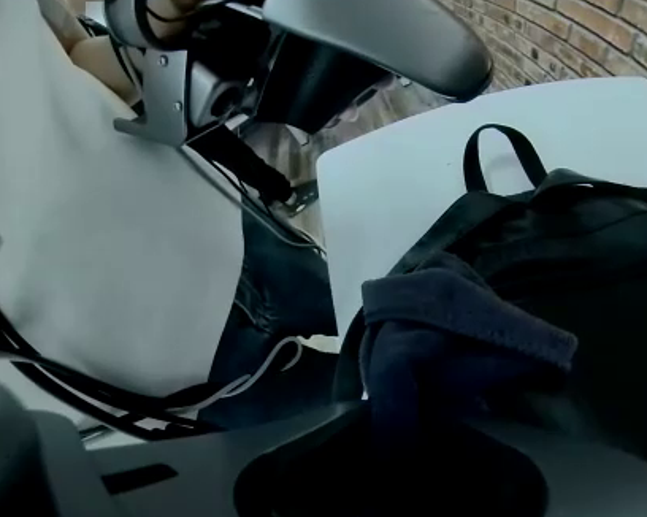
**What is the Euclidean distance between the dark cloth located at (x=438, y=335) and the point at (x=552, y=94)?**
I get 403mm.

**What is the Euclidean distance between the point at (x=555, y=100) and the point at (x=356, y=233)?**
I get 345mm.

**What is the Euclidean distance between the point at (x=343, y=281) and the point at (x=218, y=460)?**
I get 219mm.

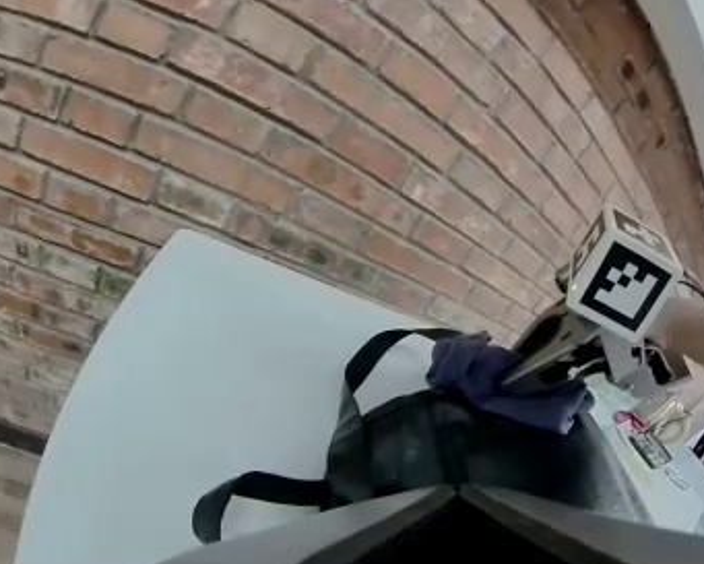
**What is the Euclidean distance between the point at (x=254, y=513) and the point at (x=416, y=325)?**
I get 453mm.

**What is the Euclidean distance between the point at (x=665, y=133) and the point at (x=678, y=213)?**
I get 260mm.

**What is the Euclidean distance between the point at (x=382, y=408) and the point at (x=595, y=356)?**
I get 201mm.

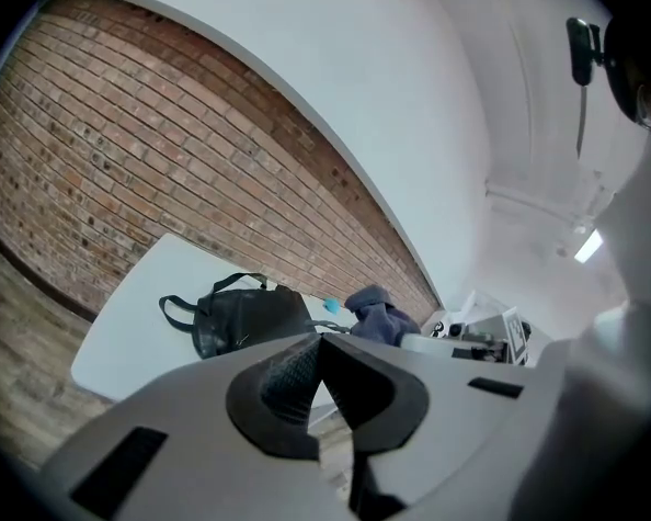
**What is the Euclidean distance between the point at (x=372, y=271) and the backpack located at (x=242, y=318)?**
I get 1009mm.

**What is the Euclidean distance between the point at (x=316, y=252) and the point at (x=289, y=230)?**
I get 201mm.

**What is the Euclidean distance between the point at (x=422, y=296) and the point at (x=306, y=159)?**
I get 2163mm.

